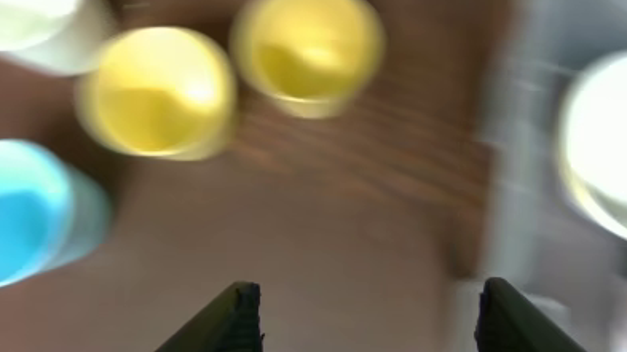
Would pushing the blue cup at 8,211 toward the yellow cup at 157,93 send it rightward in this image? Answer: yes
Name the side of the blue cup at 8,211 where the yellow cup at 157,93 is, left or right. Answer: right
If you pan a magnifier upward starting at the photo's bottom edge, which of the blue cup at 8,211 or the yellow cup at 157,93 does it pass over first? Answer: the blue cup
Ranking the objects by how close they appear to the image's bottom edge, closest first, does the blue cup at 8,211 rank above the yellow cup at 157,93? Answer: yes
